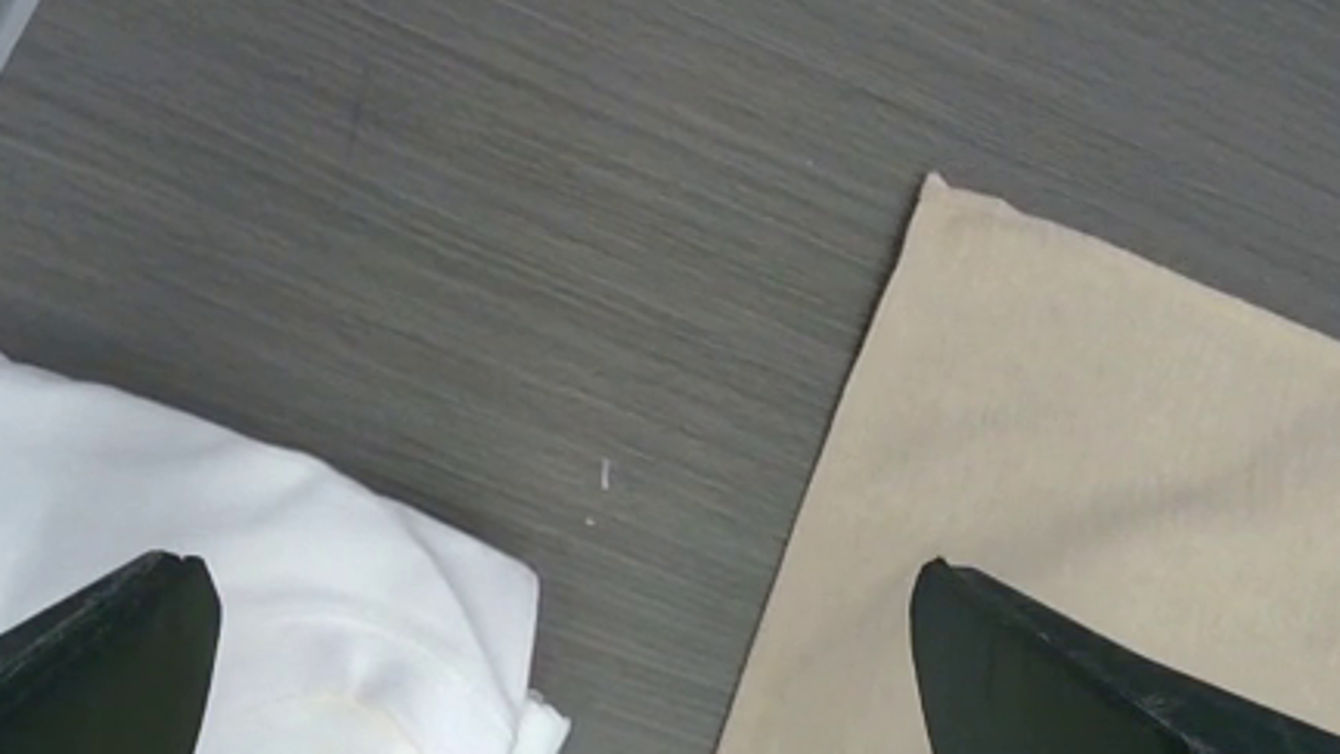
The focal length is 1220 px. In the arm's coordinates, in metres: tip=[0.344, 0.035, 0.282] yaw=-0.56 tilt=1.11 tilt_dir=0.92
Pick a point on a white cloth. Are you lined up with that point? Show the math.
White cloth: pixel (376, 752)
Going straight down, the gripper lands at: (427, 664)
Gap right in the picture ≈ -0.014 m
Gap up in the picture ≈ -0.024 m
Picture right, in the arm's axes = (cos(yaw), sin(yaw)) = (cos(-0.56), sin(-0.56)) = (0.847, -0.531)
Picture up, in the arm's axes = (-sin(yaw), cos(yaw)) = (0.531, 0.847)
Move = gap right × picture right + gap up × picture up = -0.014 × (0.847, -0.531) + (-0.024) × (0.531, 0.847) = (-0.025, -0.013) m
New position = tip + move = (0.344, 0.035) + (-0.025, -0.013) = (0.319, 0.022) m
Distance to move = √((-0.025)² + (-0.013)²) = 0.028 m
Lined up (within 0.02 m)? 0.028 ≥ 0.02, so no
